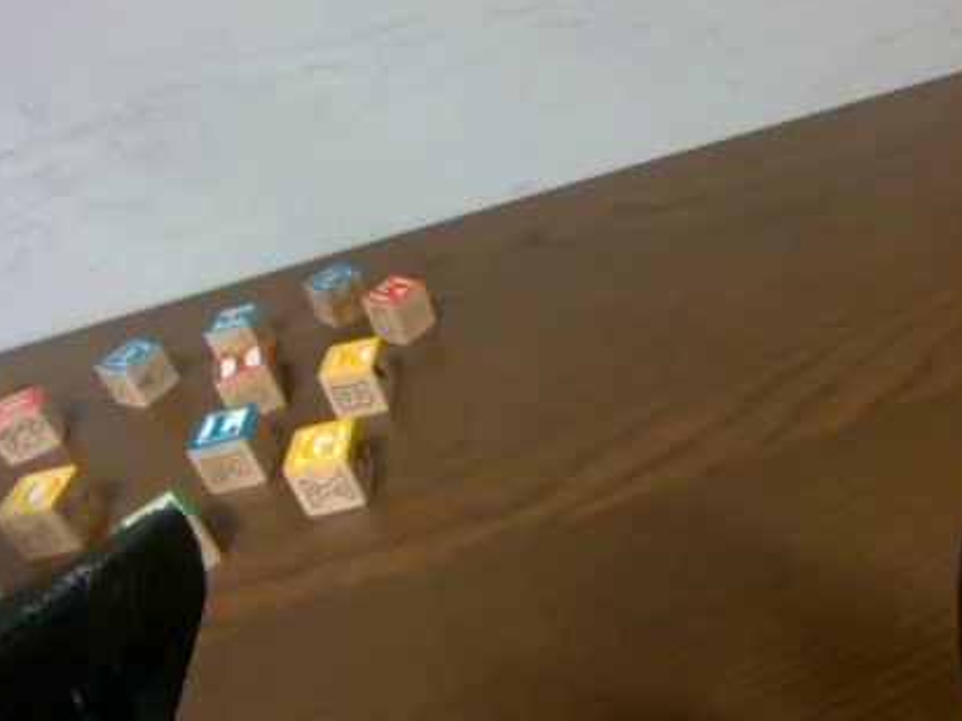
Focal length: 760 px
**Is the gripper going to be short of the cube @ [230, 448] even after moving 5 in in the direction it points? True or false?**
true

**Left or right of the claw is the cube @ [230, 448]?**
left

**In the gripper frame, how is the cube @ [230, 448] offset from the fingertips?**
left by 6.6 in / down by 5.9 in / forward by 9.2 in

